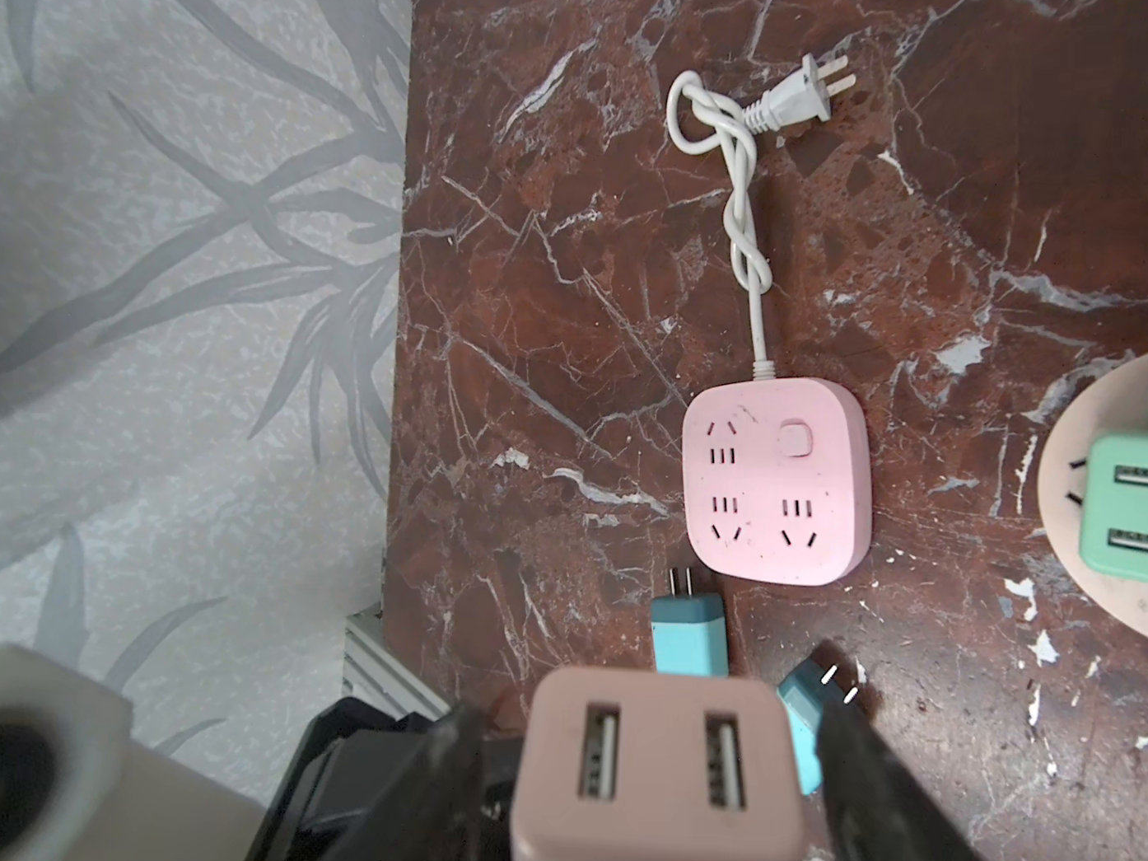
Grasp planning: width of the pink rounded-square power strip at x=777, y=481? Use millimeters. Approximately 101 millimeters.
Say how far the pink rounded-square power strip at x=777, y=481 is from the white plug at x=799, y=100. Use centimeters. I get 18.3 centimeters.
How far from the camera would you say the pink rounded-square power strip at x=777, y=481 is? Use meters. I'd estimate 0.286 meters.
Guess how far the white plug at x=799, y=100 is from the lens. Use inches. I'd estimate 11.2 inches.
